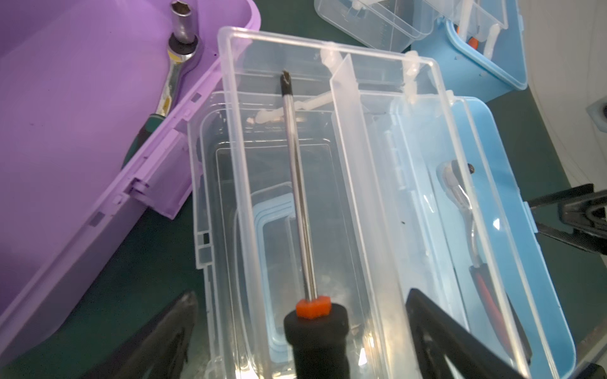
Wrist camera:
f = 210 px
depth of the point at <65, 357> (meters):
0.14
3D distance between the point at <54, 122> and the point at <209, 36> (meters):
0.14
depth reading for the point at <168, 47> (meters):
0.18
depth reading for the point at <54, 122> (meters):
0.16
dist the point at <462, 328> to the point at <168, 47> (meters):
0.26
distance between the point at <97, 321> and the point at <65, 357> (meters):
0.02
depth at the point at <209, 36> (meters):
0.19
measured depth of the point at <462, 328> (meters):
0.07
